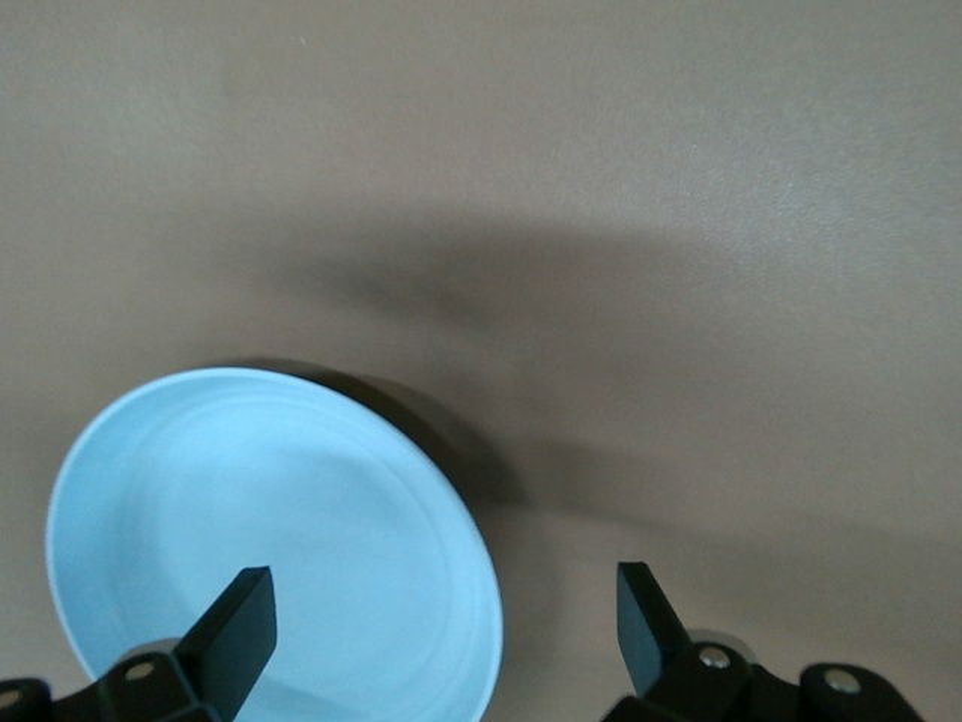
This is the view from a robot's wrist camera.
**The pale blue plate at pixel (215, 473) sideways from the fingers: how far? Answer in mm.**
Looks like 107 mm to the left.

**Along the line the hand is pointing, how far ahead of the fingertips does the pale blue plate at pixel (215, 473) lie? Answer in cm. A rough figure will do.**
Close to 9 cm.

